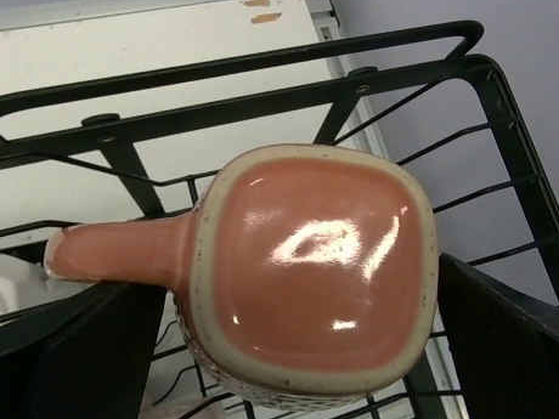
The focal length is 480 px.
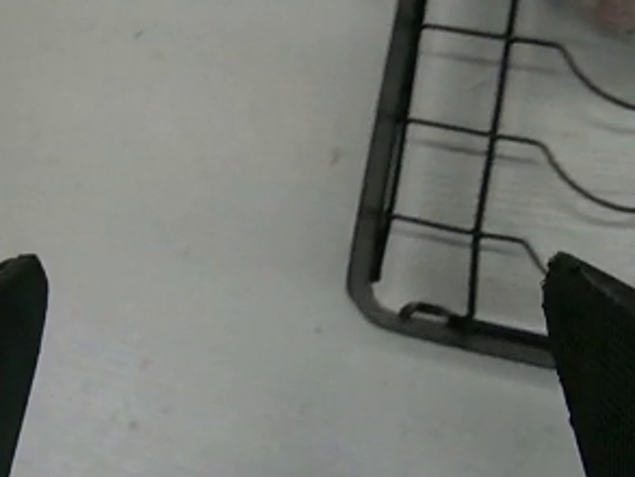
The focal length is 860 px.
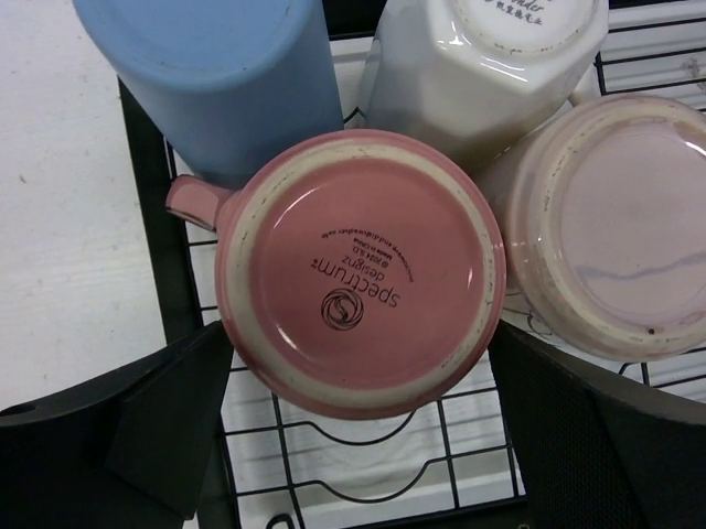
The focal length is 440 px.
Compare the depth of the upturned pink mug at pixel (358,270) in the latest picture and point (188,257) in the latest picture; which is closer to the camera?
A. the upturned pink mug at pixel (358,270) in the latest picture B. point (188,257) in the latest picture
A
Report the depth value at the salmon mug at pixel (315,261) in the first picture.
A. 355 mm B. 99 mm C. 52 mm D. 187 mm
B
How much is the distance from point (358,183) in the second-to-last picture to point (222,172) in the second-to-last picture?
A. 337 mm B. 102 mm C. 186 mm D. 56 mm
D
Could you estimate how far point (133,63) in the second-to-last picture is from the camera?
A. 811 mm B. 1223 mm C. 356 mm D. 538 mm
C
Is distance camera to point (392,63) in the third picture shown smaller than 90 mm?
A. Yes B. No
B
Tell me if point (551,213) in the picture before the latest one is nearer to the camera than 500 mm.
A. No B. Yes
B
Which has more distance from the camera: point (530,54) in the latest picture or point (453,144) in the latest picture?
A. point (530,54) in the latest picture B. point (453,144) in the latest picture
B
